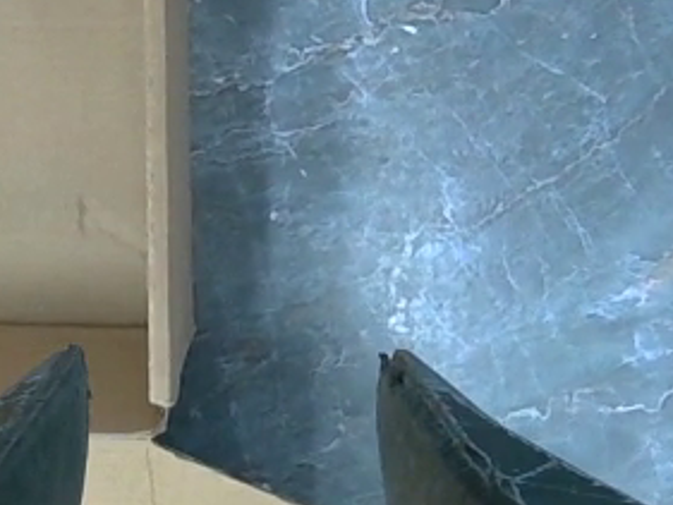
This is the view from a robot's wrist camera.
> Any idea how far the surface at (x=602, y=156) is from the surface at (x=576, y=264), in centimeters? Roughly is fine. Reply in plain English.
Approximately 3 centimeters.
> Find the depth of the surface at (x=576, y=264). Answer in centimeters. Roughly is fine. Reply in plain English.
The camera is 29 centimeters from the surface at (x=576, y=264).
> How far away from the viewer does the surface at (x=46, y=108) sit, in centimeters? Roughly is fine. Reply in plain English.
Somewhere near 27 centimeters.
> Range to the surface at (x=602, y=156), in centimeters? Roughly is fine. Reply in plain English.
Depth: 28 centimeters.
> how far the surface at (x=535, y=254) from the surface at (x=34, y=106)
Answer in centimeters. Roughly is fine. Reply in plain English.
Roughly 16 centimeters in a straight line.
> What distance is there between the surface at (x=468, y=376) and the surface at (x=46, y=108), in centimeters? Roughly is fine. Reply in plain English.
roughly 15 centimeters
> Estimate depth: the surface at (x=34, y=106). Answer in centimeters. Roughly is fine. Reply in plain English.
I'd say 27 centimeters.
